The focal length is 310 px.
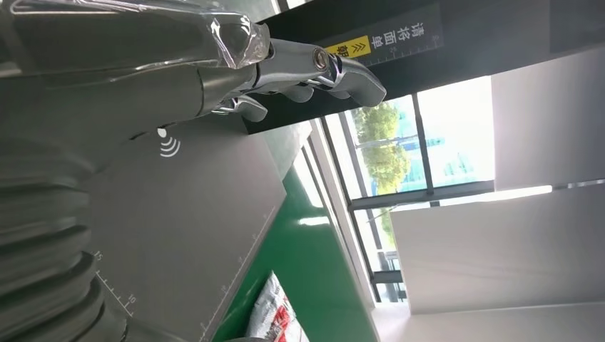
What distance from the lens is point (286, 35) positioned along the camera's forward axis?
0.38 metres

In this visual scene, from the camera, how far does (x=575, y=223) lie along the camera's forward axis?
1.72 m

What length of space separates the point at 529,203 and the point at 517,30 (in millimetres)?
1826

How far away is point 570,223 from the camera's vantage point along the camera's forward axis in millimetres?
1727

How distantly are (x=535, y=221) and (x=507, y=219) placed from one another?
0.14m

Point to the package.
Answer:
[275, 313]

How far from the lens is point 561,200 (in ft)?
5.62

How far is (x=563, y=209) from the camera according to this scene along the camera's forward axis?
1720 millimetres

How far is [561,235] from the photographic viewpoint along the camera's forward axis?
175.0 centimetres

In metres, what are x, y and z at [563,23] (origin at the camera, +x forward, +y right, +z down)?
(0.307, 0.262, -0.146)

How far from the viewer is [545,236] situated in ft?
5.80

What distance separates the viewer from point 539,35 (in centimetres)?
31.5

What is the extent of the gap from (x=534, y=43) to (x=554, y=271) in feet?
6.80

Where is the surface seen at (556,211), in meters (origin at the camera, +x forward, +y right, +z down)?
(1.728, 1.440, 0.243)
